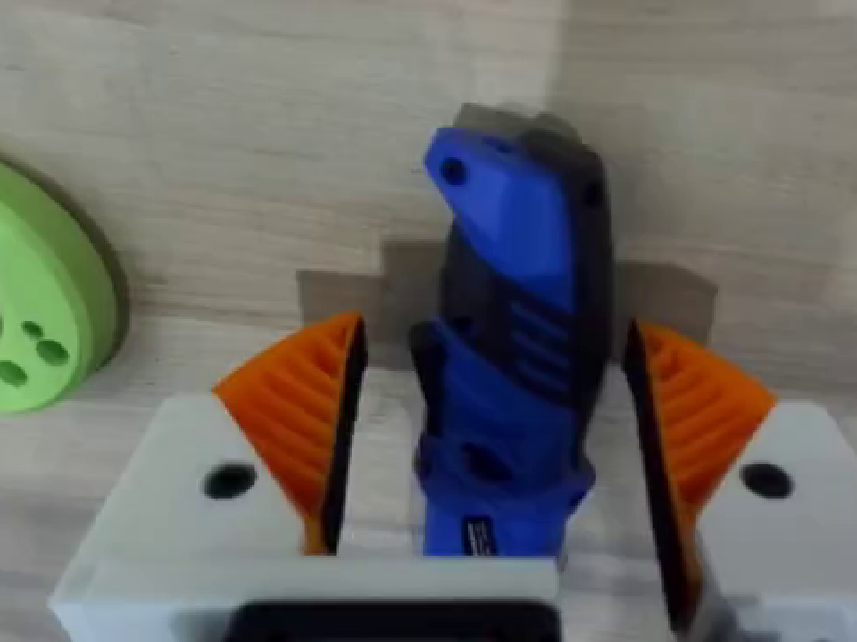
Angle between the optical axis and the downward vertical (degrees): 30
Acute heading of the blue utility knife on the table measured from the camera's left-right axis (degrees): 87
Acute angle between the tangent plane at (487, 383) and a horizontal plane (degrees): 19
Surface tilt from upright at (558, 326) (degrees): 78
